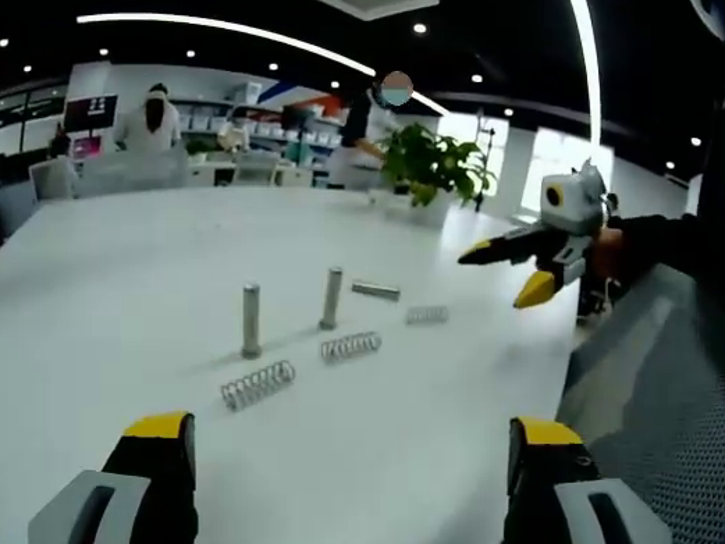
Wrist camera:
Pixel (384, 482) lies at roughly thirteen centimetres from the camera.
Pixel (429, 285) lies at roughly forty-three centimetres from the camera.
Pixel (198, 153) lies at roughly two hundred seventy-nine centimetres from the camera.
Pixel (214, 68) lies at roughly three hundred fifty-four centimetres from the camera.
